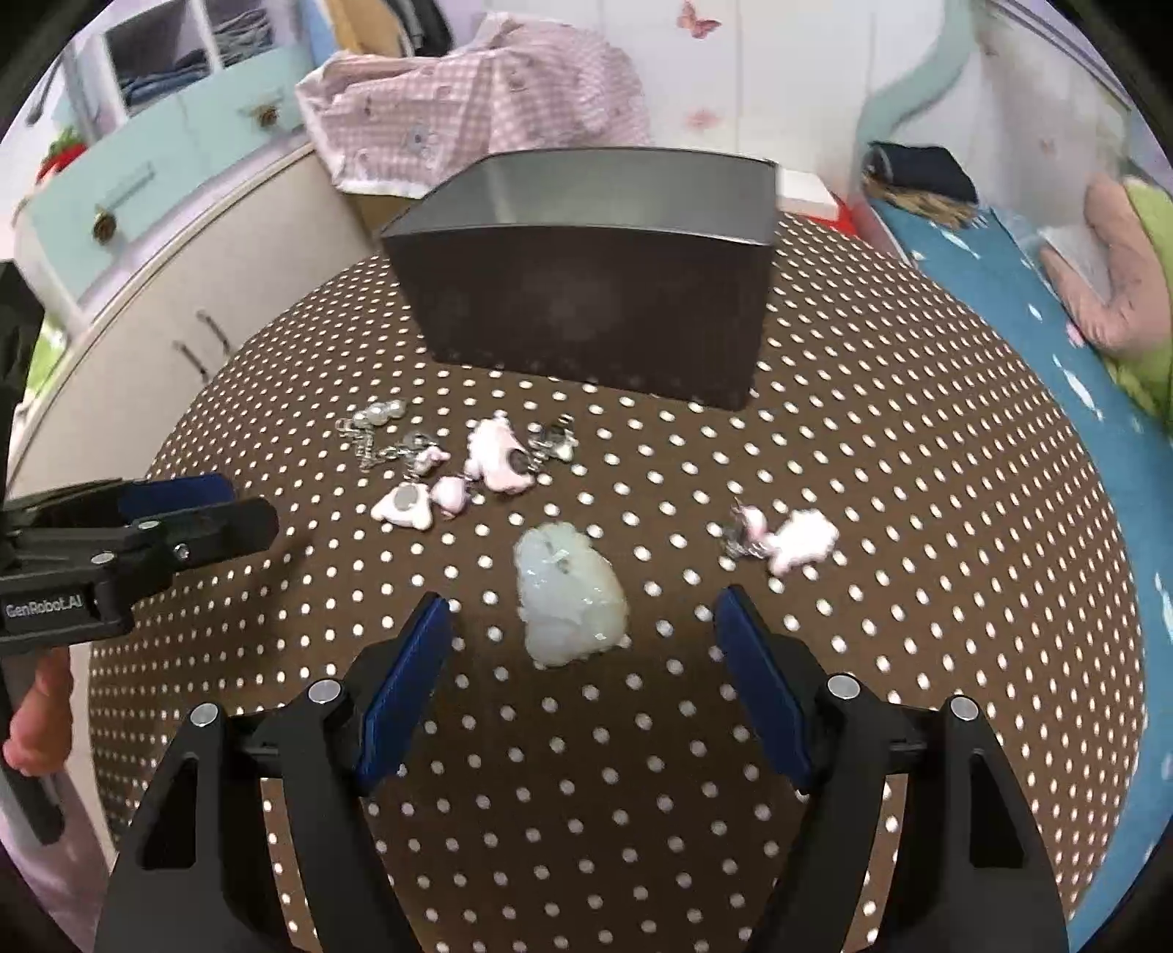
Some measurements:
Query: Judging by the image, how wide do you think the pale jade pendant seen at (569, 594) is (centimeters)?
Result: Roughly 3 centimetres.
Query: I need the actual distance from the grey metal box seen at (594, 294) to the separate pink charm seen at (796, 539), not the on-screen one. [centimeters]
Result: Roughly 10 centimetres.
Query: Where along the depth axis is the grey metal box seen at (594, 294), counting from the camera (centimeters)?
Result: Roughly 14 centimetres.
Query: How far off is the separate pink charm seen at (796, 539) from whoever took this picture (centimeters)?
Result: Roughly 12 centimetres.
